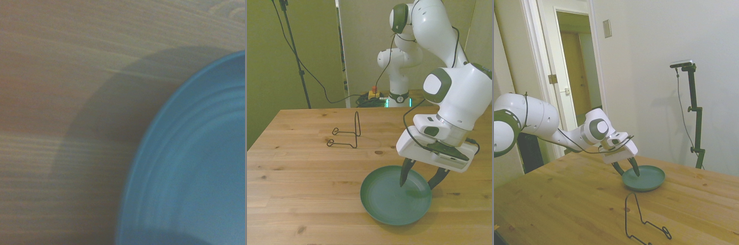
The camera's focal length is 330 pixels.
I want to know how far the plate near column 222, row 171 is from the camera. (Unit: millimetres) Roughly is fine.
The range from the camera to the plate near column 222, row 171 is 169 millimetres.
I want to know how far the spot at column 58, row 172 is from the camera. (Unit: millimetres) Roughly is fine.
The range from the camera to the spot at column 58, row 172 is 144 millimetres.
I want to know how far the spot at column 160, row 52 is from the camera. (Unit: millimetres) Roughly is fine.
The range from the camera to the spot at column 160, row 52 is 178 millimetres.
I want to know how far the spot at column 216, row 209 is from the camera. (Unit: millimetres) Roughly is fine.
The range from the camera to the spot at column 216, row 209 is 165 millimetres.
